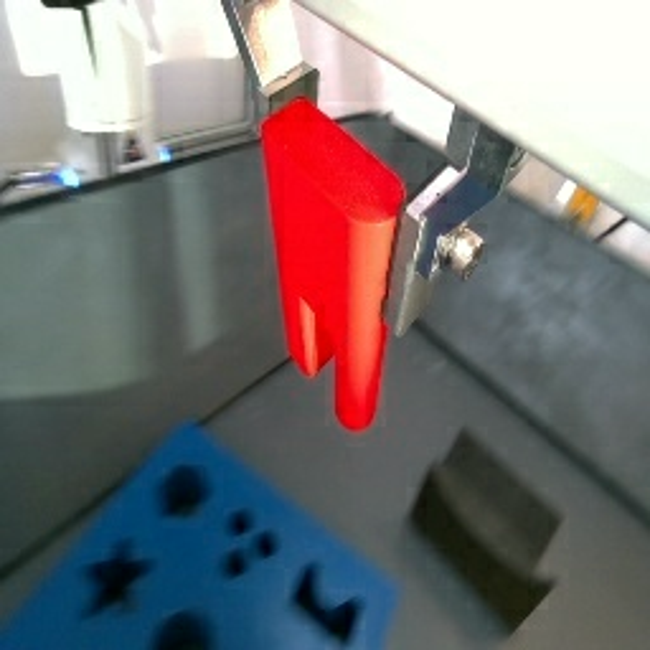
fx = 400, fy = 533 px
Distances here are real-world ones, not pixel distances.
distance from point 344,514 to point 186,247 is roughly 0.28 m
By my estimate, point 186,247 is 0.44 m from the camera.
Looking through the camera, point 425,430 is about 0.50 m away.
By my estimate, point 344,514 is 0.41 m from the camera.
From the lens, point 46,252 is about 0.36 m away.
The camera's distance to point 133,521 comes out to 0.32 m.
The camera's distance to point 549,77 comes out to 0.06 m.
